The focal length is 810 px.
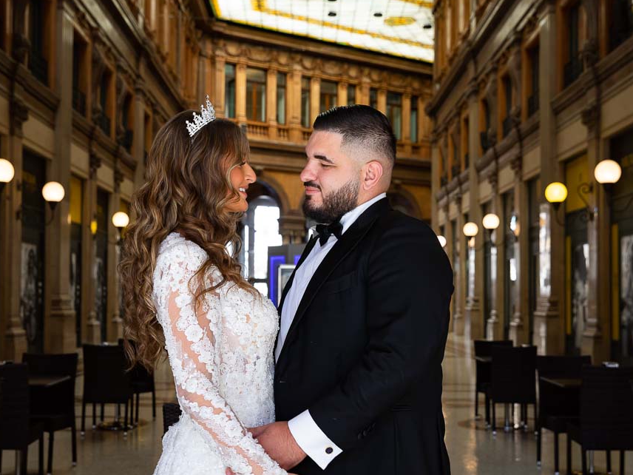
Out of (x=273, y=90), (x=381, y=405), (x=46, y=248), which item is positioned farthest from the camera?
(x=273, y=90)

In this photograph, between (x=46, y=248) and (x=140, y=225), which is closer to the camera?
(x=140, y=225)

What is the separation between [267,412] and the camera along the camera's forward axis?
2.02 m

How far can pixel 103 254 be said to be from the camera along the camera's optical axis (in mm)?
17521

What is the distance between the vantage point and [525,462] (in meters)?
6.37

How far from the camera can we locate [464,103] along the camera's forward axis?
2213cm

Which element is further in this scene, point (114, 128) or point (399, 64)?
point (399, 64)

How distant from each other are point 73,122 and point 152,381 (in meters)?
7.98

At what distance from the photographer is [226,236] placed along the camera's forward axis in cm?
203

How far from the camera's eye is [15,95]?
11.7m

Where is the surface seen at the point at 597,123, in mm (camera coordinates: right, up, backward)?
(4155, 1674, -12049)

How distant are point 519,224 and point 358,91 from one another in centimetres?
1567

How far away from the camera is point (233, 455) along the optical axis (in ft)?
5.87

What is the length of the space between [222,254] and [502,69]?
56.2 ft

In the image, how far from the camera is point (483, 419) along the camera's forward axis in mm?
8444

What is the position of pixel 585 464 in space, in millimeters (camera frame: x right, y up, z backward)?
(1722, -1452, -5153)

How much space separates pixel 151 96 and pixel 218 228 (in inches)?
785

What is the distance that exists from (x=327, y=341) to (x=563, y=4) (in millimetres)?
13325

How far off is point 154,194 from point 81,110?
47.4 feet

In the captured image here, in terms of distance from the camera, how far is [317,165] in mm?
2003

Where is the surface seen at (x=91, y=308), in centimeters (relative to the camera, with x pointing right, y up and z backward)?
(-439, -138, -1581)

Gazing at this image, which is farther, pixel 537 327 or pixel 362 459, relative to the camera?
pixel 537 327

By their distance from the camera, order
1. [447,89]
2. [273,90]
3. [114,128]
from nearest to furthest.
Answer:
[114,128], [447,89], [273,90]
